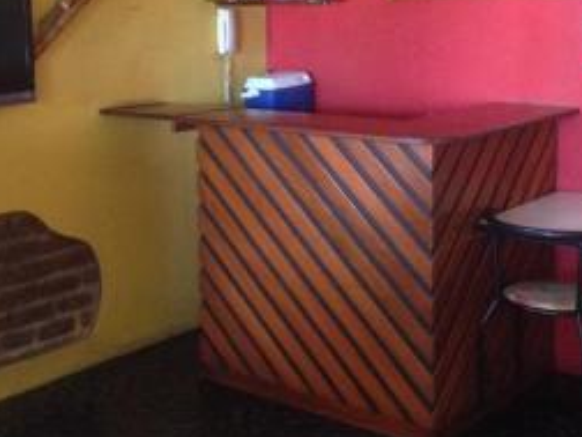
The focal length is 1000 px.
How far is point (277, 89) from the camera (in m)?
4.367
